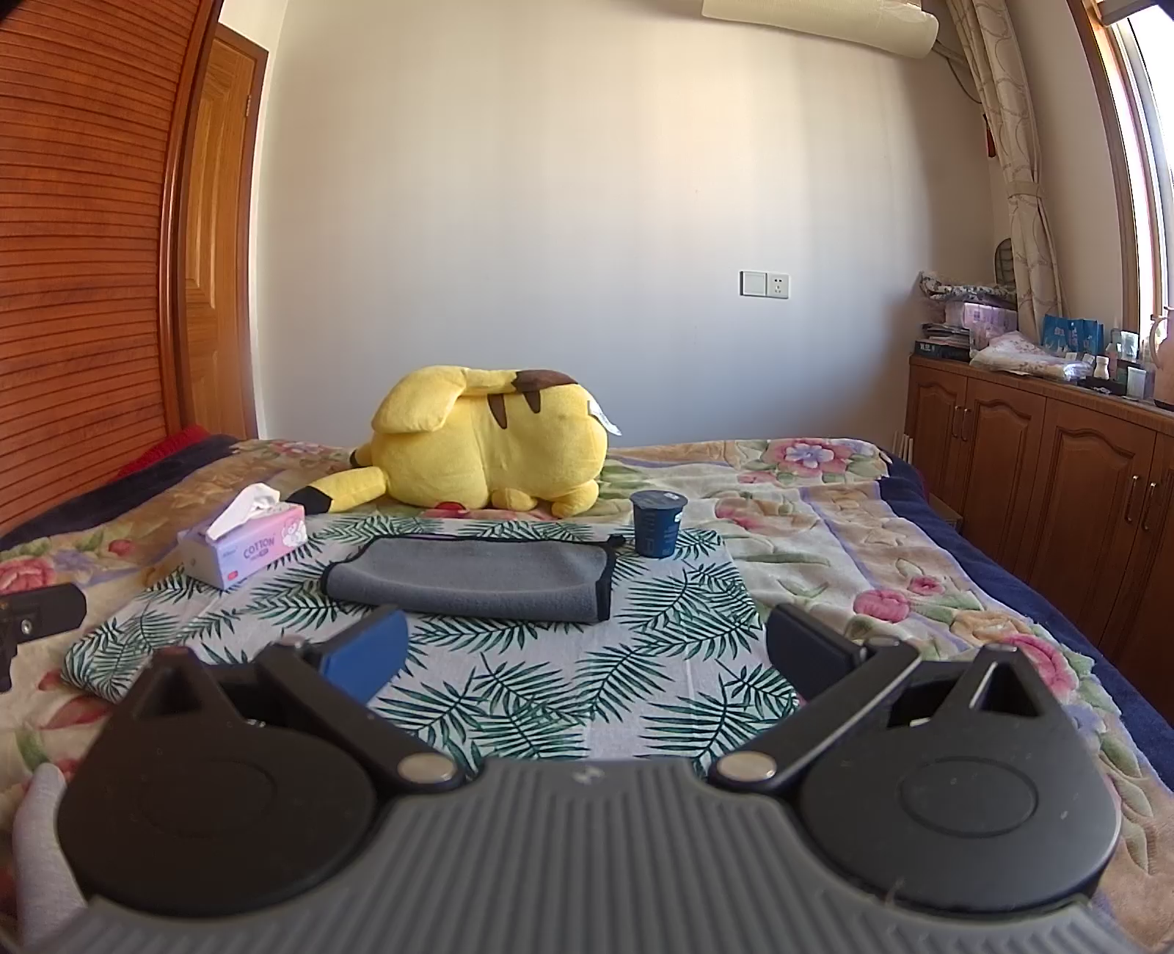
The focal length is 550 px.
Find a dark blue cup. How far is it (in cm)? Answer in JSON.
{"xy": [654, 508], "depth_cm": 60.7}
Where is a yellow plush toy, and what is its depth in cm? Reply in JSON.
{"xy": [470, 439], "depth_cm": 80.7}
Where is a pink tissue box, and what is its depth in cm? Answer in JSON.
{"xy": [226, 561], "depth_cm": 48.9}
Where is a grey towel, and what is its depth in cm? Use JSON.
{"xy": [544, 581], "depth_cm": 54.0}
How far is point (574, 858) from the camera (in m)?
0.044
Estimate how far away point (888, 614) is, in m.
0.509
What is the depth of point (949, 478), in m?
1.436
